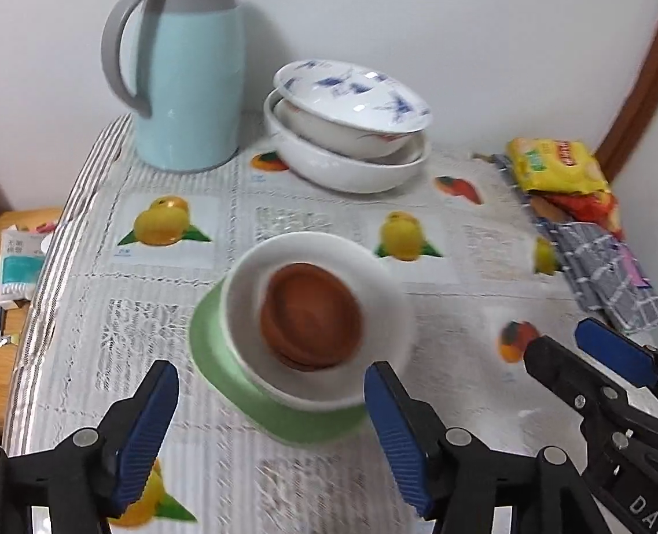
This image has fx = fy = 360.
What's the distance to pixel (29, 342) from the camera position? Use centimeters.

20.7 cm

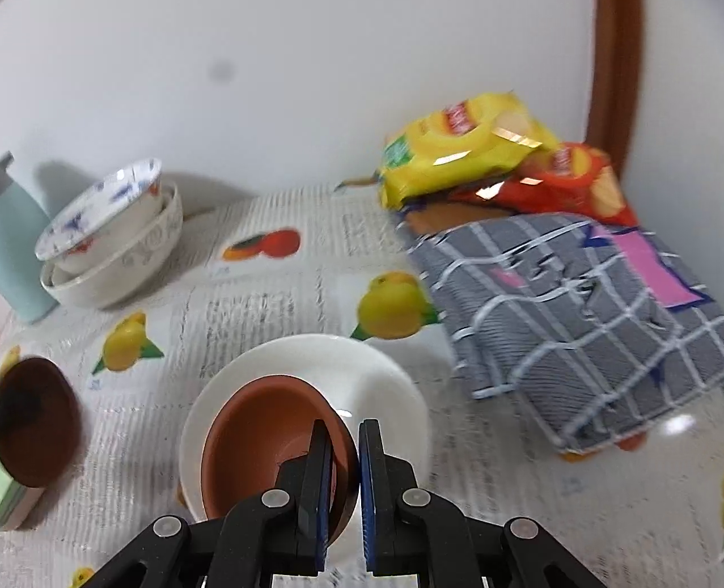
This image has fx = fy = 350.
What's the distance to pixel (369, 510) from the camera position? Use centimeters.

7.2 cm

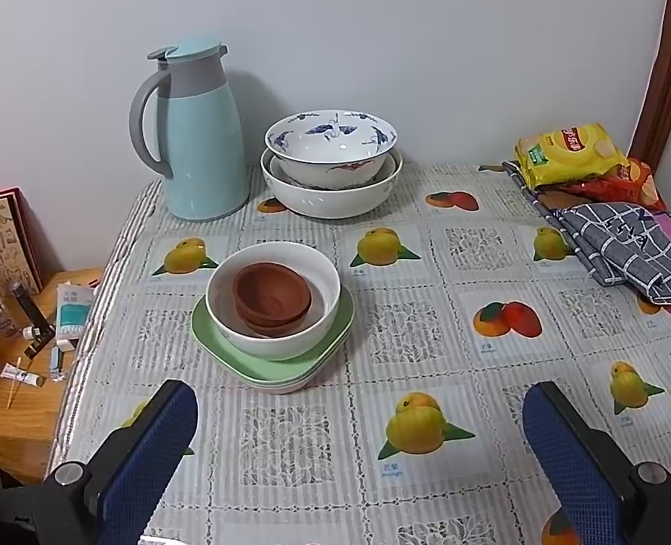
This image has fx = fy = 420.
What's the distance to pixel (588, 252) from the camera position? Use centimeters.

49.1 cm

